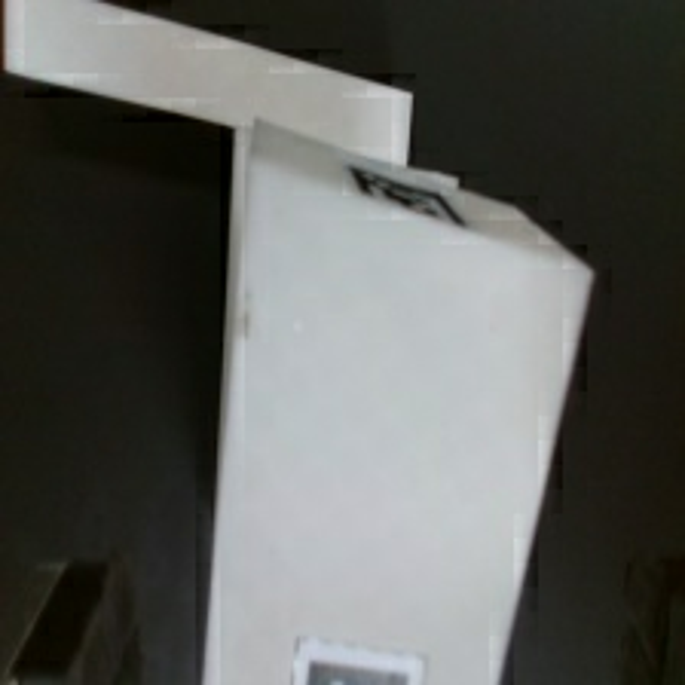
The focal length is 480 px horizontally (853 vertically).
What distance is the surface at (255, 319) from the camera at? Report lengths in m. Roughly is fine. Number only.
0.07
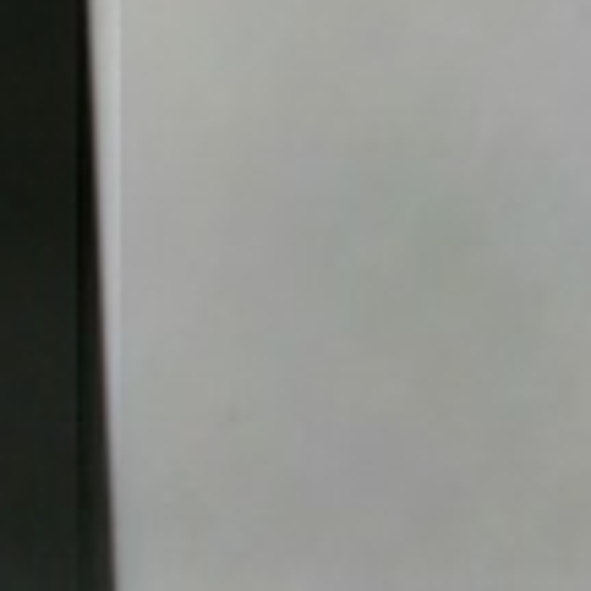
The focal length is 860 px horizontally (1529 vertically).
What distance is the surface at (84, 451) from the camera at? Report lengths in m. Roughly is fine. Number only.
0.28
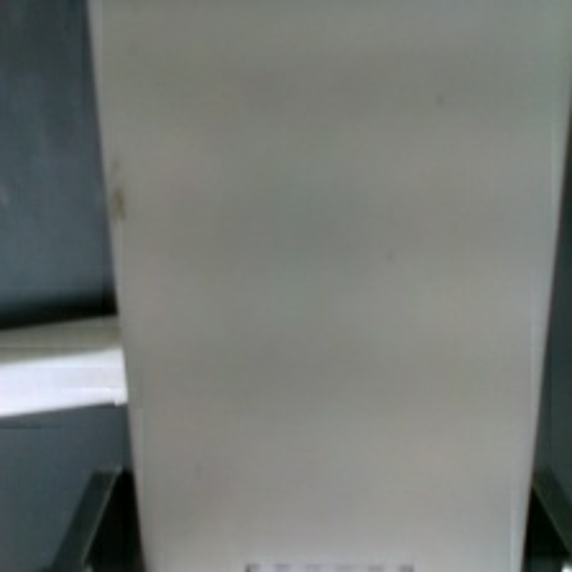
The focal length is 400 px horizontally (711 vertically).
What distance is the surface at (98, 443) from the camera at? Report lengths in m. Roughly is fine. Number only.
0.29
